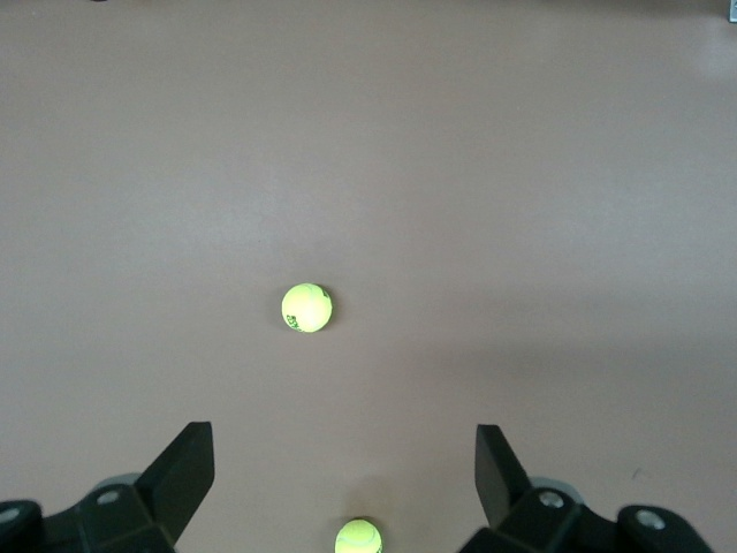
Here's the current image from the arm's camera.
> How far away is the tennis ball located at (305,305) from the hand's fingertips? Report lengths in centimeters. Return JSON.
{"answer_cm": 43.6}
